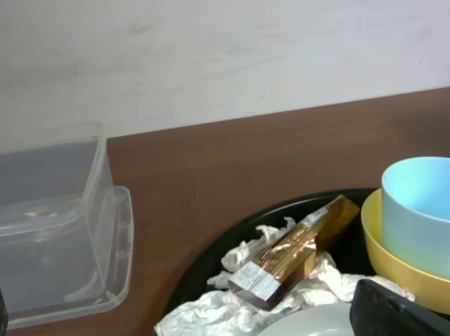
Looking at the image, how far left or right of the fingertips is the bowl at (440,293)? Tell me briefly. 6.8 inches right, approximately.
How far is the gold wrapper at (266,278) laterally from where the fingertips are? Tell me briefly. Estimate: 2.4 inches right.
Determine the axial distance between the fingertips and the bowl at (440,293). Tell me briefly. Estimated 4.2 inches.
how far ahead of the gripper tips is the gold wrapper at (266,278) along its axis
Tell me briefly. About 5.0 inches, forward only.
